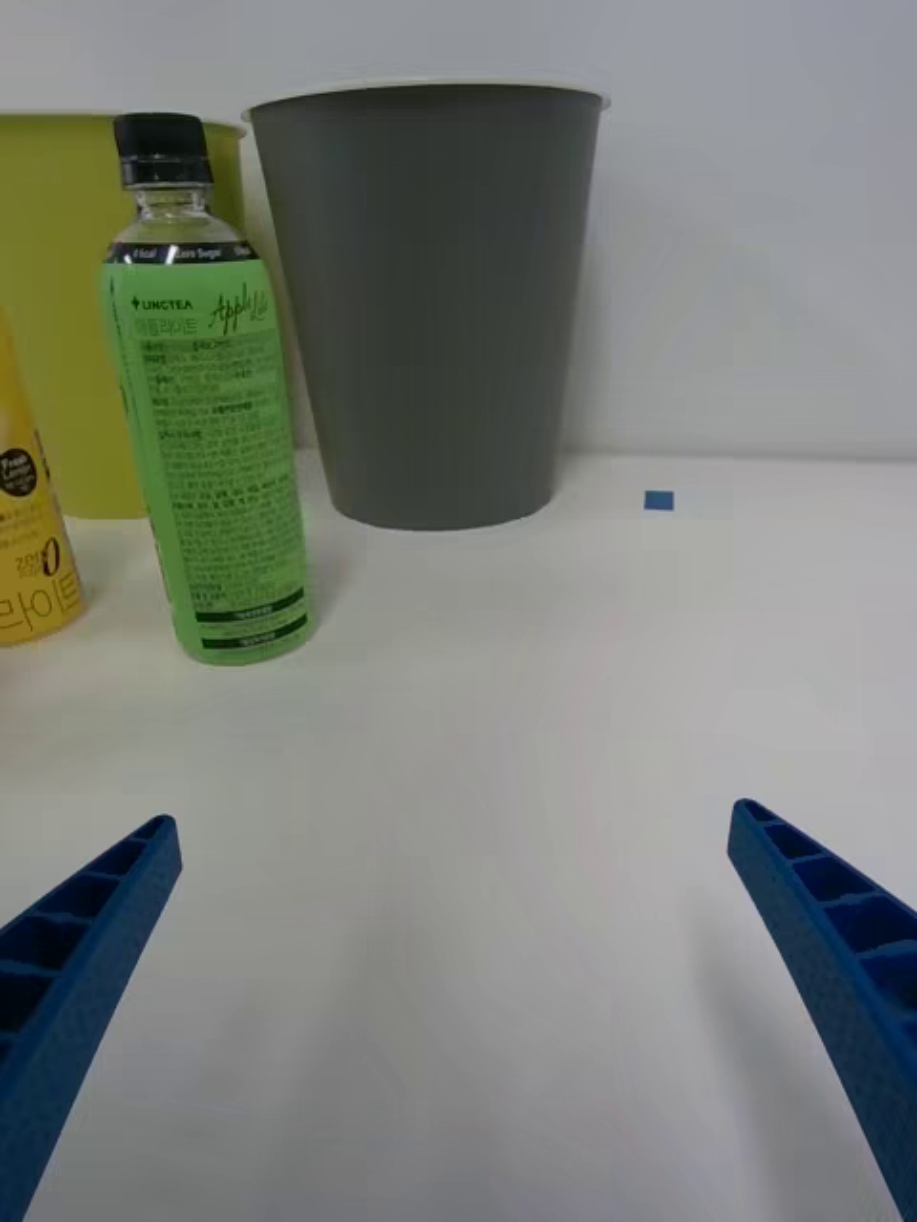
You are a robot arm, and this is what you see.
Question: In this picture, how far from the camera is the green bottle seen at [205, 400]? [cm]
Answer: Estimated at 27.5 cm.

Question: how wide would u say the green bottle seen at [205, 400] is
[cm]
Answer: The green bottle seen at [205, 400]: about 6.2 cm.

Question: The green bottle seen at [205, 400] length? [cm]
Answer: I'd put the green bottle seen at [205, 400] at 20.6 cm.

